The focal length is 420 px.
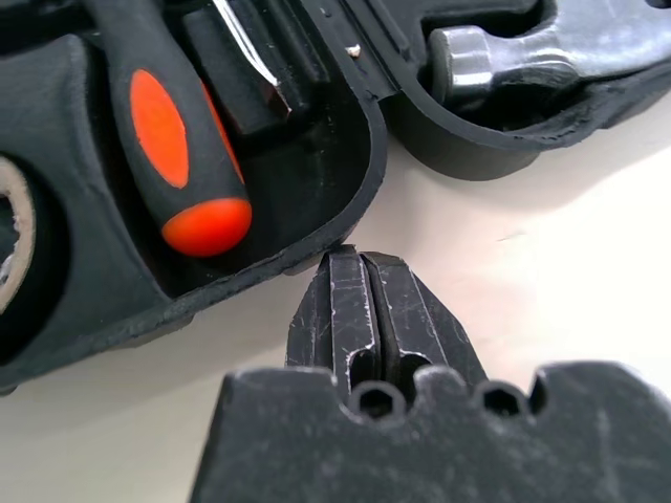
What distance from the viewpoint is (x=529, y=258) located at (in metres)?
0.124

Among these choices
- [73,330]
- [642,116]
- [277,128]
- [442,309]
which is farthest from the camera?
[642,116]

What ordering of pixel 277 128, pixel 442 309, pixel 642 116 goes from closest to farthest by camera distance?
pixel 442 309 < pixel 277 128 < pixel 642 116

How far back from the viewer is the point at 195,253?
0.340 ft

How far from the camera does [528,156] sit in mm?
114

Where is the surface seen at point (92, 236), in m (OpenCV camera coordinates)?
(-0.059, -0.003, 0.102)

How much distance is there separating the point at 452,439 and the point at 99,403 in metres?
0.101

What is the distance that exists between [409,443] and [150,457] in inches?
3.52

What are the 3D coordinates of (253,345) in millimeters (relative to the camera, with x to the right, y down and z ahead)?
(-21, 26, 112)

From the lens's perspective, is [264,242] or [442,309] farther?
[264,242]

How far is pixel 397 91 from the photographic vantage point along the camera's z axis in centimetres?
11.5

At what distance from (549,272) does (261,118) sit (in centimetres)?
9.5

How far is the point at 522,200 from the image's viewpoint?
12.9 centimetres

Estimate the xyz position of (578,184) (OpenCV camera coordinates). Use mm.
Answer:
(78, -20, 132)

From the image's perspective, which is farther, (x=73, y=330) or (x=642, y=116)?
(x=642, y=116)

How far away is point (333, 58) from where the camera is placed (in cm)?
11.1

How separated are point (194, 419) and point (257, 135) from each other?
0.079 m

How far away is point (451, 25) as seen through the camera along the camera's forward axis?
12.0cm

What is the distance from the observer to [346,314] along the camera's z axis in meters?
0.070

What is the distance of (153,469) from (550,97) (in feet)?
0.482

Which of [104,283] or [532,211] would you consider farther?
[532,211]

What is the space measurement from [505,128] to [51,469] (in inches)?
6.19

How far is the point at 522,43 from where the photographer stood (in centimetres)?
11.3
